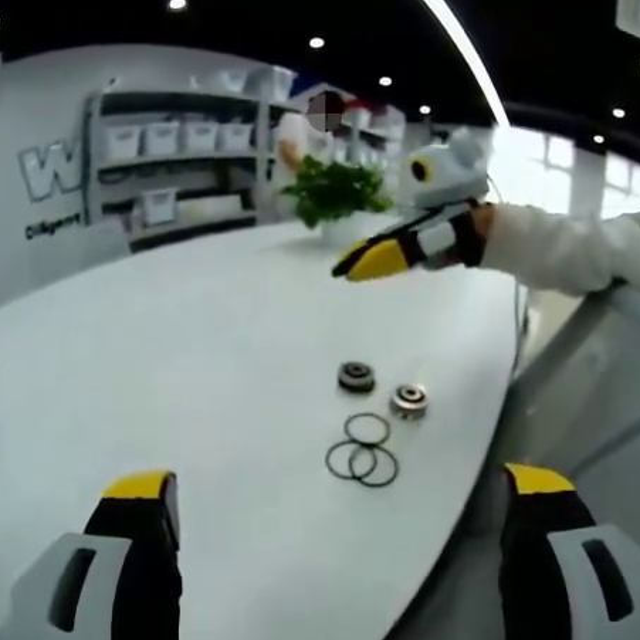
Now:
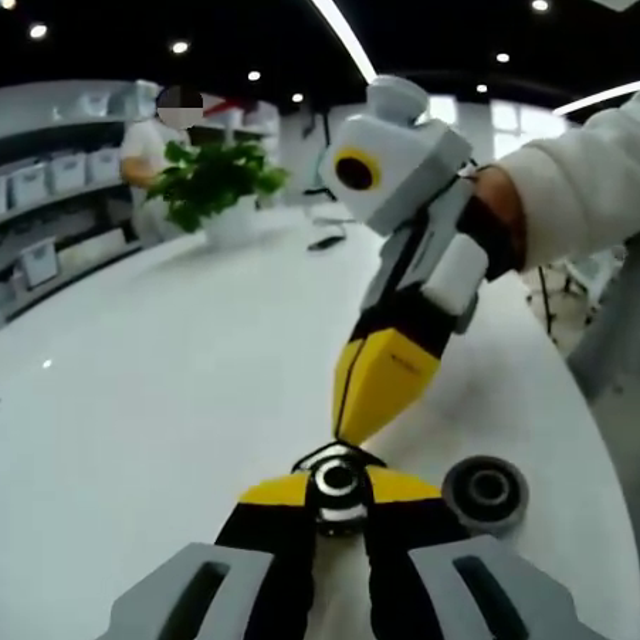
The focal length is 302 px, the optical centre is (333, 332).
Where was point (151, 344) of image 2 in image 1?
[277, 301]
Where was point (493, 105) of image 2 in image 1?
[608, 158]
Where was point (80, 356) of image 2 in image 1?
[223, 296]
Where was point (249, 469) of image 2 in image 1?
[321, 365]
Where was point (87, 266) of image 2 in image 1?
[203, 220]
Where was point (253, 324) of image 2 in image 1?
[342, 307]
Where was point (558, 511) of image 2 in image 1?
[445, 427]
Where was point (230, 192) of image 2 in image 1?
[347, 207]
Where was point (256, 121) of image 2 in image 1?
[382, 124]
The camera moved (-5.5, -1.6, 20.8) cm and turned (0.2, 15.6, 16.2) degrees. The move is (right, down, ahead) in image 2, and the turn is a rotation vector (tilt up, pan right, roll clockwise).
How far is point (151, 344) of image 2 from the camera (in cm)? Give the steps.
Same point in image 1: (277, 301)
Lens distortion: too large to triangulate
Depth by eye ≈ 29.1 cm
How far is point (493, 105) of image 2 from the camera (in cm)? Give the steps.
Same point in image 1: (608, 158)
Lens distortion: too large to triangulate
Depth by eye ≈ 345.1 cm
